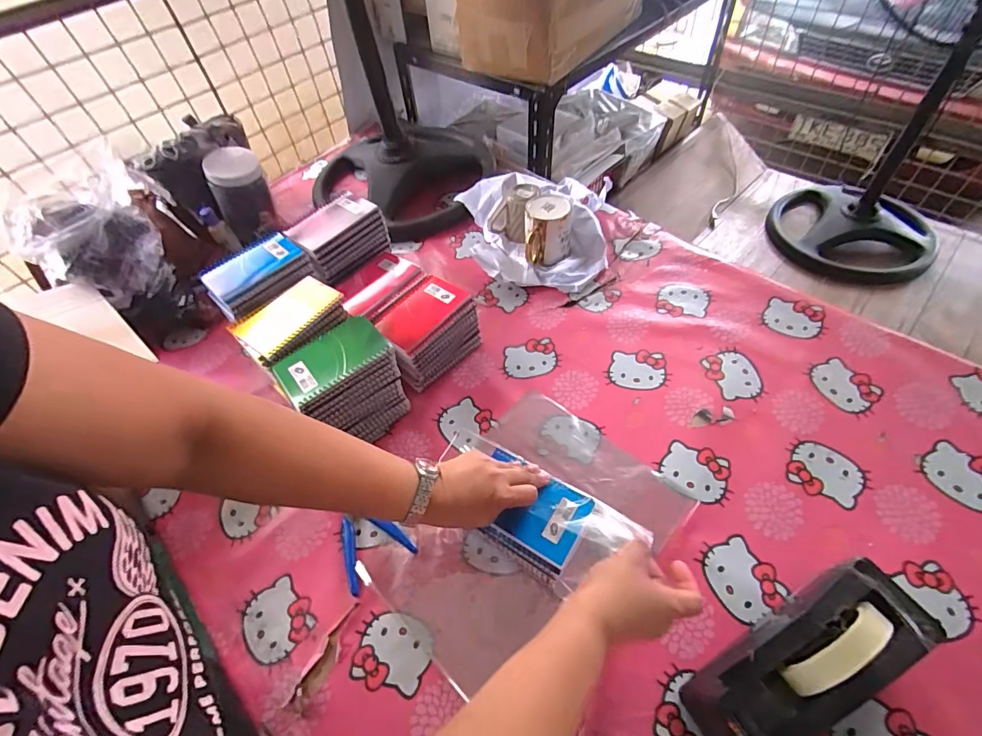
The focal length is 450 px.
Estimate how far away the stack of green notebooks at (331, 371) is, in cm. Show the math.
Endpoints: (317, 338), (380, 439)
Real span: about 16.2 cm
Span in pixels = sqrt((380 - 317)^2 + (439 - 338)^2) = 119 px
Distance from the camera = focal length * real span / span in pixels = 450 * 16.2 / 119 = 61.3 cm
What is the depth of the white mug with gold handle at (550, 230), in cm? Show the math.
Endpoints: (548, 193), (547, 266)
Real span: about 12.7 cm
Span in pixels = sqrt((548 - 547)^2 + (266 - 193)^2) = 73 px
Distance from the camera = focal length * real span / span in pixels = 450 * 12.7 / 73 = 78.3 cm
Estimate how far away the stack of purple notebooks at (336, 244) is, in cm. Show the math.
Endpoints: (309, 258), (379, 209)
Real span: about 13.9 cm
Span in pixels = sqrt((379 - 309)^2 + (258 - 209)^2) = 85 px
Distance from the camera = focal length * real span / span in pixels = 450 * 13.9 / 85 = 73.6 cm
